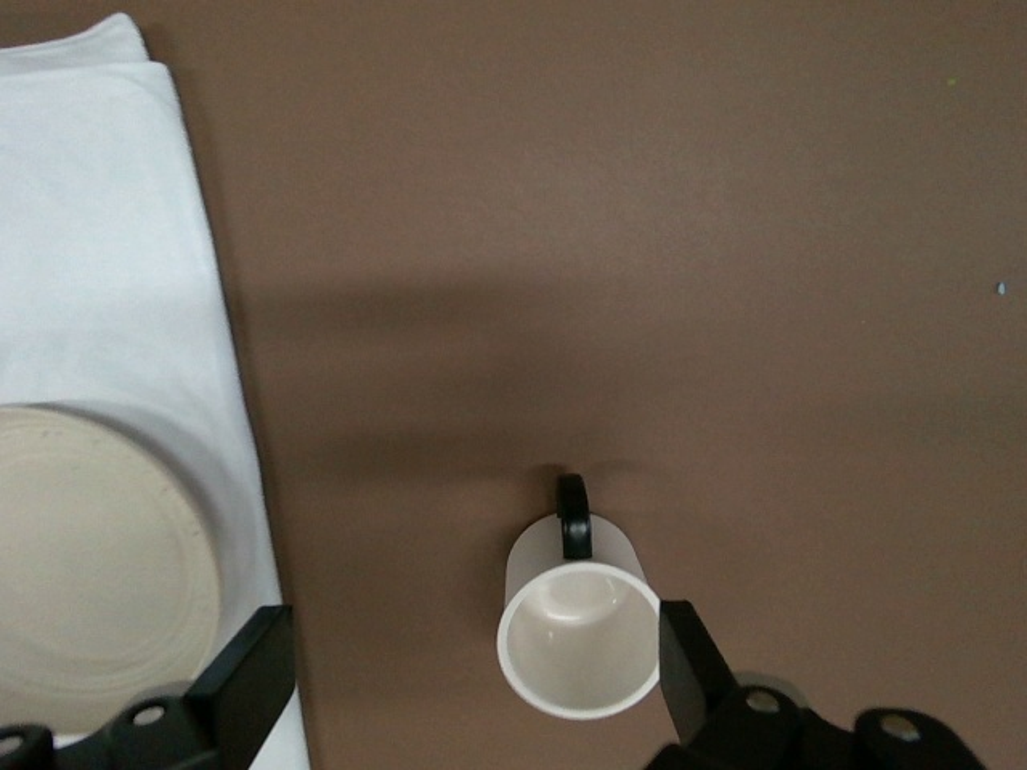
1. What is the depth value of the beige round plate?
40.9 centimeters
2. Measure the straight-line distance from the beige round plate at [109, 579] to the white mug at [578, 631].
31.5 centimeters
